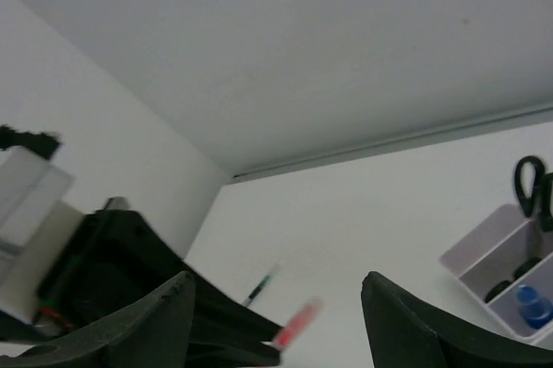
The left/right gap between the gripper fingers and the organiser at pixel x=491, y=263 measures 20 centimetres to the right.
